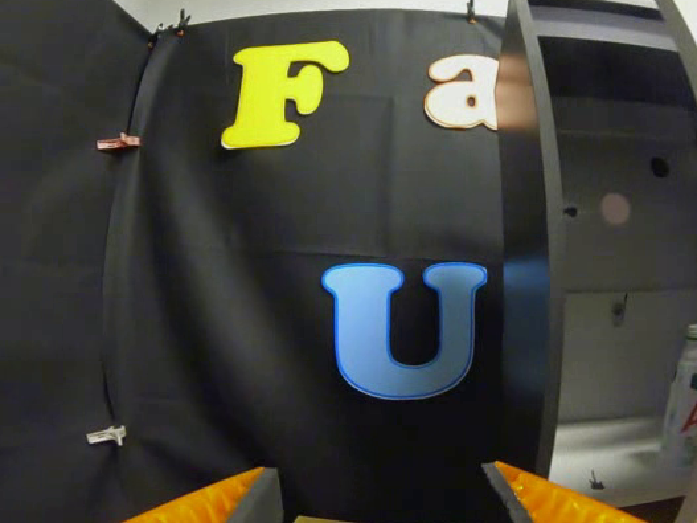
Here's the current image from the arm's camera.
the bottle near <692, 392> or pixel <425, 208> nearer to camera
the bottle near <692, 392>
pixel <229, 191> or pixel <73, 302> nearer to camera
pixel <73, 302>
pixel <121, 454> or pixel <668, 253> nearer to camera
pixel <668, 253>
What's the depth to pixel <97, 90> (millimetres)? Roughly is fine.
755 millimetres
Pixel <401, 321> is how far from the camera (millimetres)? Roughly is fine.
789 millimetres
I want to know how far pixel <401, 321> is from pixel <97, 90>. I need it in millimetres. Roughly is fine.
874 millimetres
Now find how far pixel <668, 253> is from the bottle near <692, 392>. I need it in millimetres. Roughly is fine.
332 millimetres
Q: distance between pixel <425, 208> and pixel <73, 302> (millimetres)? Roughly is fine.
733 millimetres
